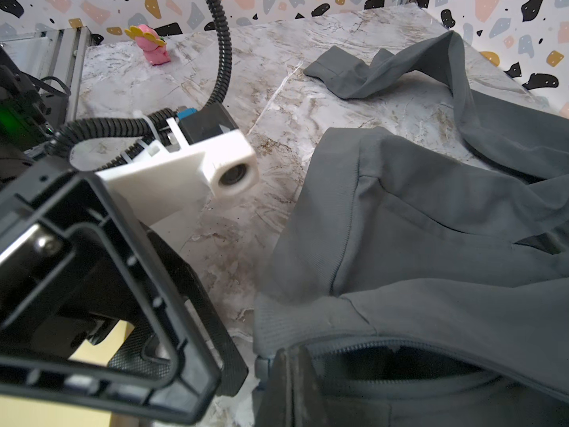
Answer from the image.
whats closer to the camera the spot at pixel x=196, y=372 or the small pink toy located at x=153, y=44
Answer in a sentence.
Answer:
The spot at pixel x=196, y=372 is nearer.
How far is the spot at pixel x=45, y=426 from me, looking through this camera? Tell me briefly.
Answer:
Maybe 0.177 m.
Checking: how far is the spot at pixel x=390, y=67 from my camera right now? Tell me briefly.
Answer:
0.372 m, roughly.
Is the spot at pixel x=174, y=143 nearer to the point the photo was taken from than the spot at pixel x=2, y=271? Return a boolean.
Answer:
false
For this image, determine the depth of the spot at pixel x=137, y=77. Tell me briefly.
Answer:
Roughly 0.440 m from the viewpoint.
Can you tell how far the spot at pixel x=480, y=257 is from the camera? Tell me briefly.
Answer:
Approximately 0.251 m.
